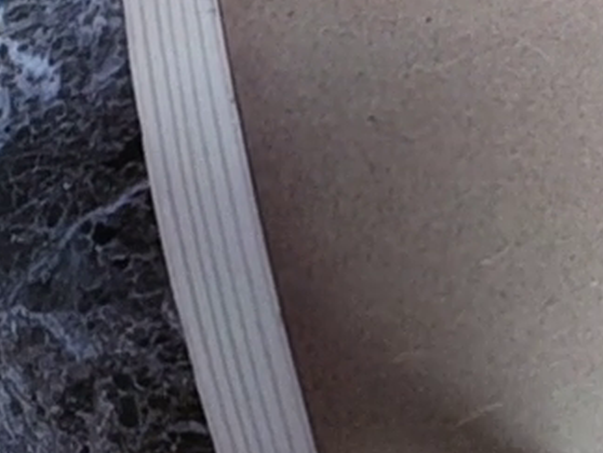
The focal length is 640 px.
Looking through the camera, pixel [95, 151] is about 0.108 m away.
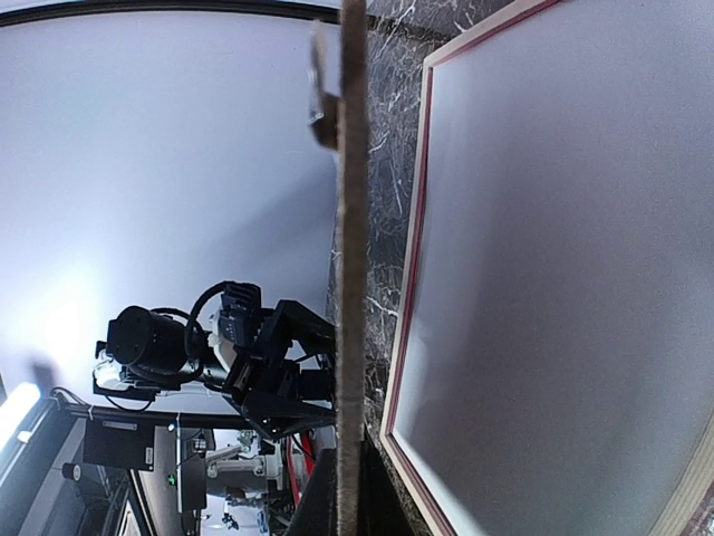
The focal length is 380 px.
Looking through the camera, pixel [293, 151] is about 0.805 m away.
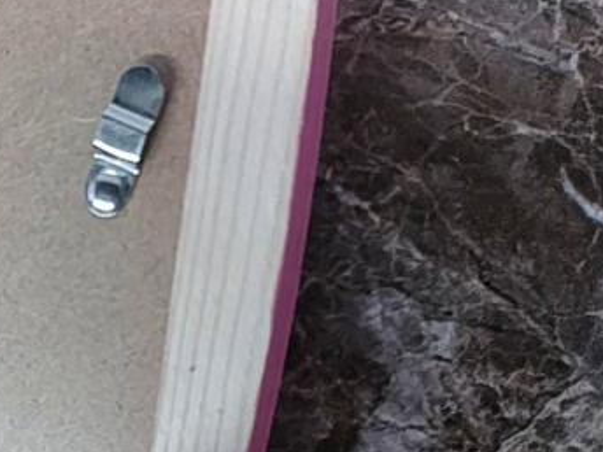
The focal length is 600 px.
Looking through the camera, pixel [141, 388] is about 0.092 m away.
